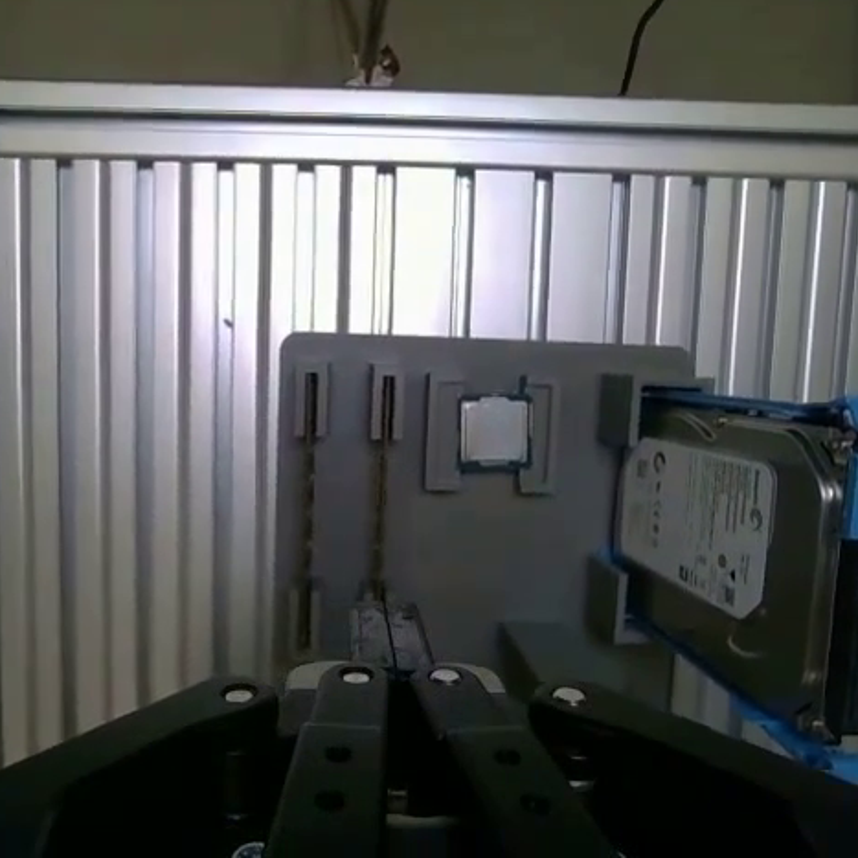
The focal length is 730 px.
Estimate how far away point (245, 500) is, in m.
0.373
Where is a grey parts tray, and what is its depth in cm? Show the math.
Location: (482, 528)
Edges: (278, 499), (612, 510)
Size in pixels = √((612 - 278)² + (510 - 499)²) = 334 px
Real size ≈ 16.9 cm
Depth = focal length × real size / size in pixels = 730 × 16.9 / 334 = 36.9 cm
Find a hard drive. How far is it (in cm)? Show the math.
Location: (743, 526)
Edges: (728, 685), (779, 407)
Size in pixels = √((779 - 728)² + (685 - 407)²) = 283 px
Real size ≈ 10.5 cm
Depth = focal length × real size / size in pixels = 730 × 10.5 / 283 = 27.1 cm
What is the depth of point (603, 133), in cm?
36.0
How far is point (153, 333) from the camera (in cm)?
36.6
